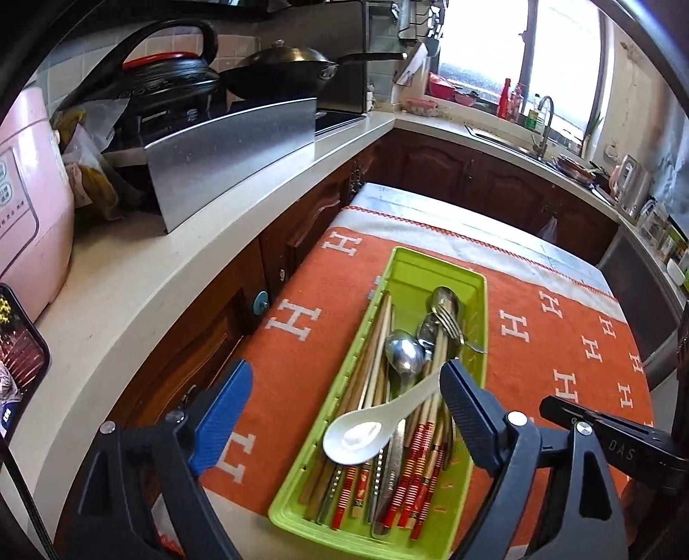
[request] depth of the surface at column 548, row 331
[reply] The estimated depth of the surface at column 548, row 331 from the camera is 0.289 m.
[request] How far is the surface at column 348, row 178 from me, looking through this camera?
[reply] From the look of it, the surface at column 348, row 178 is 0.591 m from the camera.
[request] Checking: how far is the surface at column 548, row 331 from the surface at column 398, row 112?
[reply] Measured point to point, the surface at column 548, row 331 and the surface at column 398, row 112 are 1.103 m apart.
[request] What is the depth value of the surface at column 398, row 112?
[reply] The camera sees the surface at column 398, row 112 at a depth of 0.973 m.
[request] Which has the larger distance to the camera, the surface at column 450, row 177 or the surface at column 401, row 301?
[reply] Between the surface at column 450, row 177 and the surface at column 401, row 301, the object deeper in the scene is the surface at column 450, row 177.
